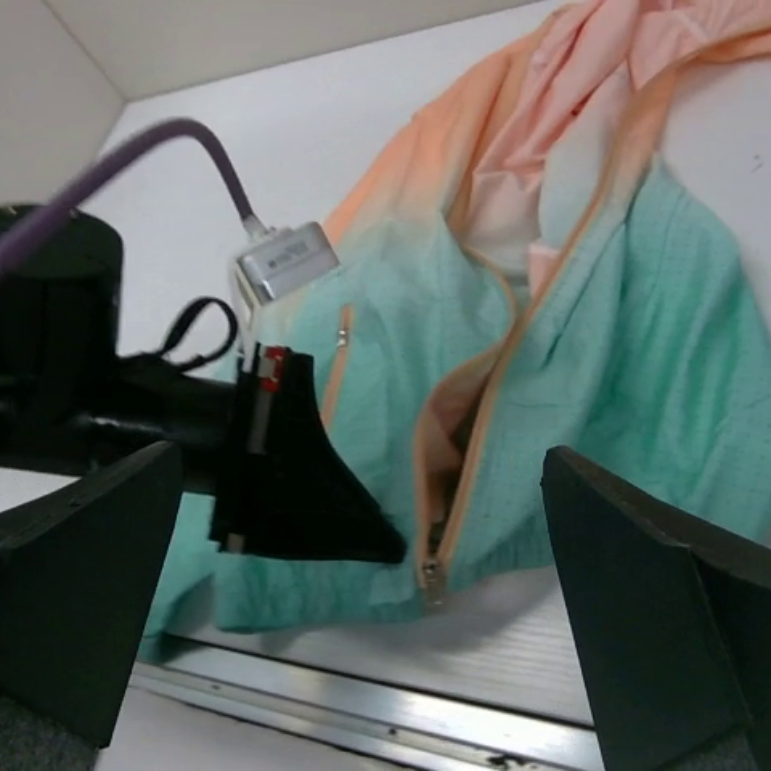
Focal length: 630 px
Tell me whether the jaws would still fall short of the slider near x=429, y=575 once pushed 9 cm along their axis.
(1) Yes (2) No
(2)

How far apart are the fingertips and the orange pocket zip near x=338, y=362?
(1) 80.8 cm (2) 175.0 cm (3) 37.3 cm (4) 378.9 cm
(3)

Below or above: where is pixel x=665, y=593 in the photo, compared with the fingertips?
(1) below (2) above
(1)

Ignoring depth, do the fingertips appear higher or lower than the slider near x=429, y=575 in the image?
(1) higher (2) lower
(1)

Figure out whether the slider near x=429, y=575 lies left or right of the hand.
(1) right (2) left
(1)

